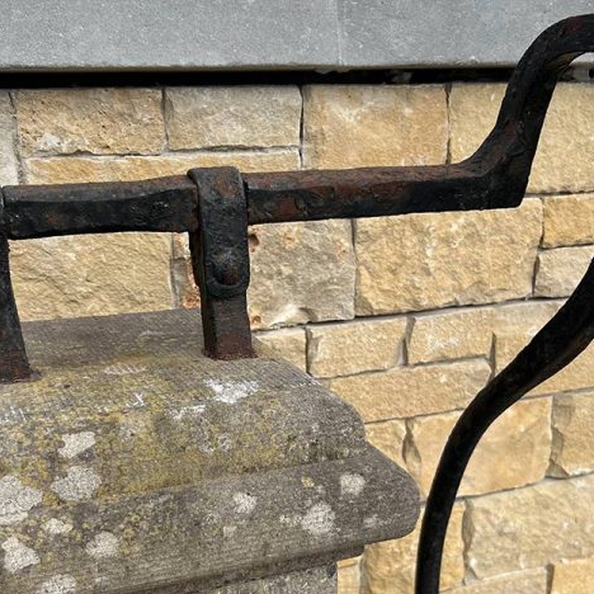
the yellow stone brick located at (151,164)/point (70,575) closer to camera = point (70,575)
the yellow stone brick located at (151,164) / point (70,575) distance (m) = 0.8
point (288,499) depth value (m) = 1.1
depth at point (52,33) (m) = 1.5
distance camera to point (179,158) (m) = 1.7
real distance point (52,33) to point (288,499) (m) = 0.7
